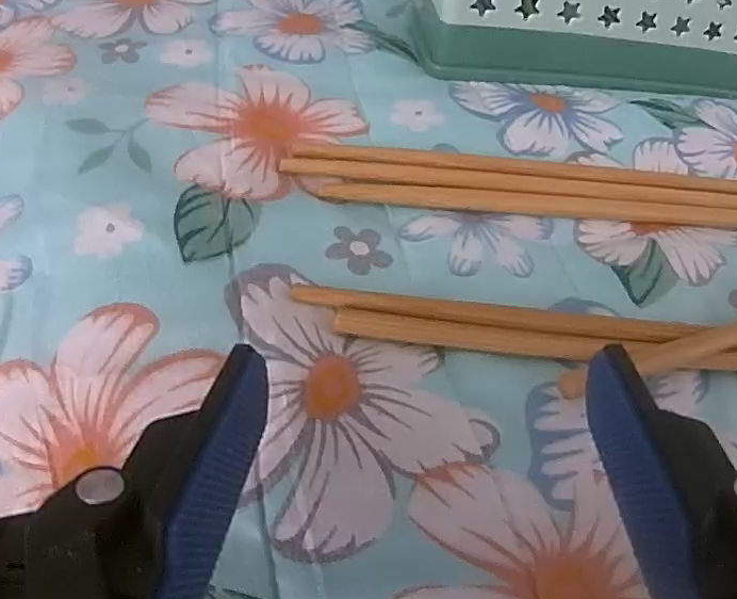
**Question:** checking depth order, the spot at pixel (50, 32) or the spot at pixel (504, 420) nearer the camera?
**Answer:** The spot at pixel (504, 420), it seems.

**Question:** For this photo, is the spot at pixel (443, 231) or the spot at pixel (561, 519) closer to the camera?
**Answer:** It looks like the spot at pixel (561, 519) is nearer.

**Question:** depth from camera for the spot at pixel (144, 371)
Give it in centimetres.
**Answer:** About 14.1 centimeters from the camera.

**Question:** Let me know the depth of the spot at pixel (283, 213). Give it in centimetres.
**Answer:** The depth is 18.1 centimeters.

**Question:** Need depth of the spot at pixel (552, 343) from the camera. Give it in centimetres.
**Answer:** The camera is 16.3 centimeters from the spot at pixel (552, 343).

**Question:** If you measured straight from the spot at pixel (552, 343) to the spot at pixel (50, 32) with a ruler, what would you get, in centimetres?
**Answer:** Close to 20.4 centimeters.

**Question:** Can you measure the spot at pixel (443, 231) to the spot at pixel (283, 213), in centimetres?
**Answer:** Best guess: 4.7 centimeters.

